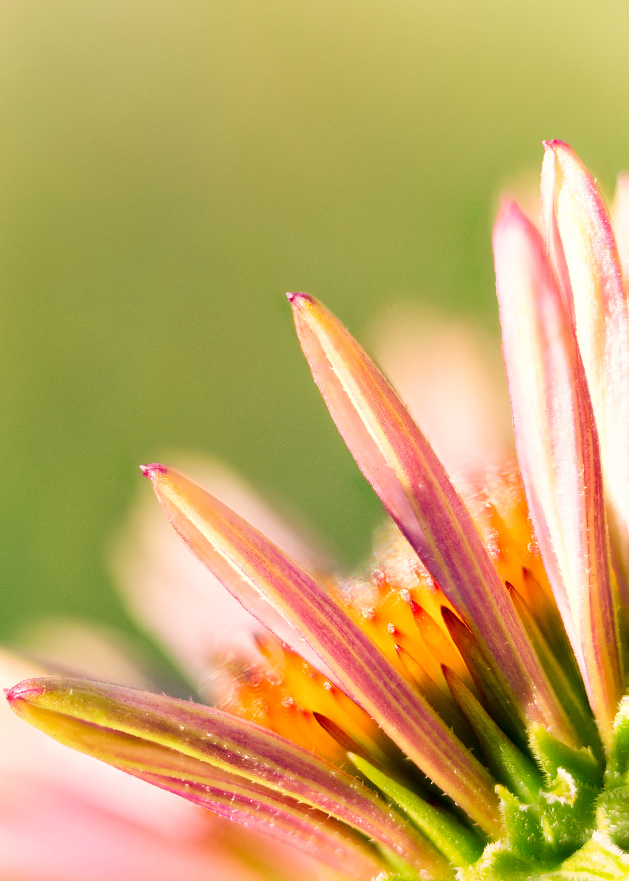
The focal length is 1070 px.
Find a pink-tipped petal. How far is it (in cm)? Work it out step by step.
Location: (559, 452)
Edge pixels: (511, 201), (608, 734)
Apparent span = sqrt((608 - 511)^2 + (734 - 201)^2) = 542 px
Physical span: about 2.0 cm
Distance = focal length * physical span / apparent span = 1070 * 2.0 / 542 = 3.9 cm
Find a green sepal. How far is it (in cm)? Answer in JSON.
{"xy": [495, 744], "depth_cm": 4.0}
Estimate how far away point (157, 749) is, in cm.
3.7
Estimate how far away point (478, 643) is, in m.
0.042
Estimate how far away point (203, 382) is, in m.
0.048
